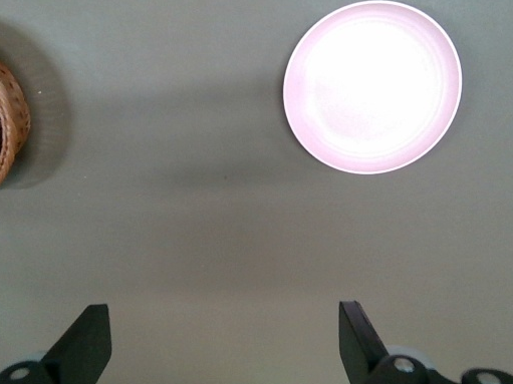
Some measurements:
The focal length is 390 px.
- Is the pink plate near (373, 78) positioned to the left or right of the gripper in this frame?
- Right.
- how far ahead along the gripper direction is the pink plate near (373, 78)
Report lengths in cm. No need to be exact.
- 31 cm.
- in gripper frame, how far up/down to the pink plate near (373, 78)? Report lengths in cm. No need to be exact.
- 13 cm up.
